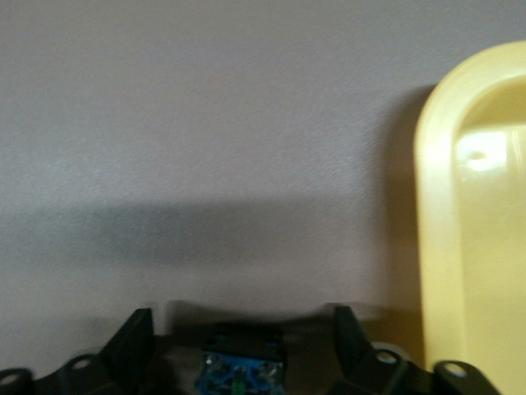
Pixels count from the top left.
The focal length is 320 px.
I'd like the distance from the camera to the yellow tray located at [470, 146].
[A] 23.4 in [B] 8.9 in [C] 14.4 in [D] 5.5 in
=> [D]
To get the tool pointing straight at the yellow tray, which way do I go and by how much?
[A] 4.0 in right, then 3.4 in down [B] 4.0 in right, then 3.4 in up [C] 4.0 in left, then 3.4 in up [D] 4.0 in left, then 3.4 in down
=> [B]
